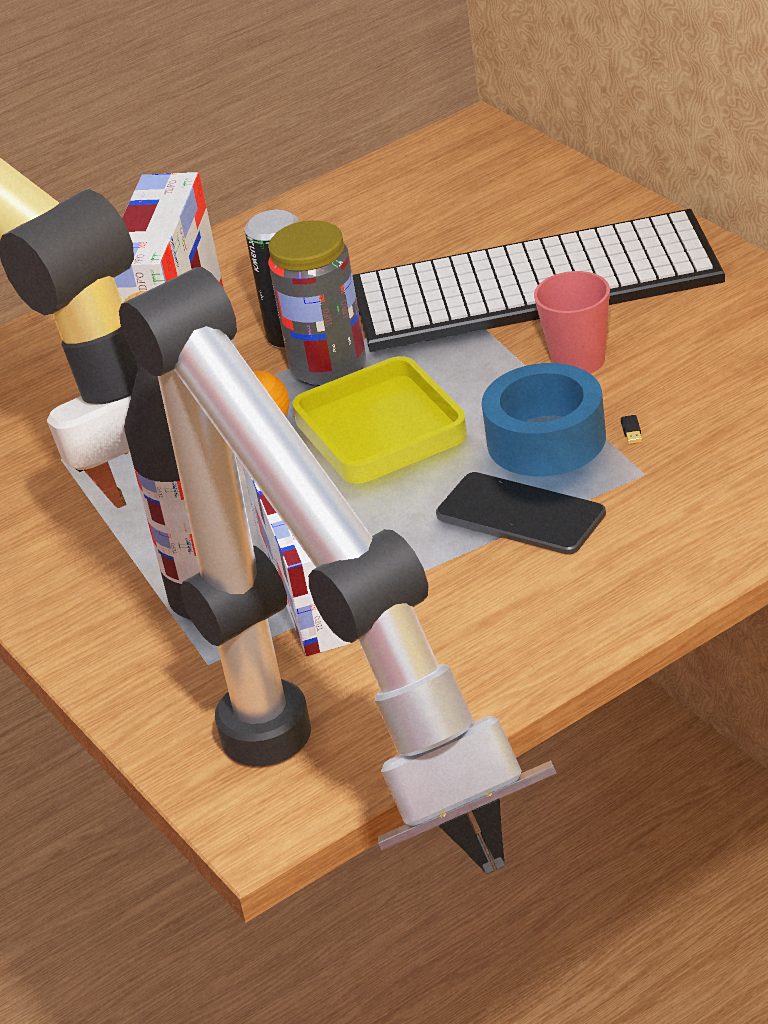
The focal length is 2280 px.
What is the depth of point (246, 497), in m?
2.080
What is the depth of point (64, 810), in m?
2.888
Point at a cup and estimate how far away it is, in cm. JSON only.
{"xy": [574, 318], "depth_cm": 210.9}
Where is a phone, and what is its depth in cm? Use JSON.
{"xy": [521, 512], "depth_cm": 199.4}
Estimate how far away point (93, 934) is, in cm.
271.5
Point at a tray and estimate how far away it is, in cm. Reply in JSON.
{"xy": [379, 419], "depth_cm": 214.3}
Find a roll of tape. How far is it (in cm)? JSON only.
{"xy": [547, 438], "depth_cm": 201.8}
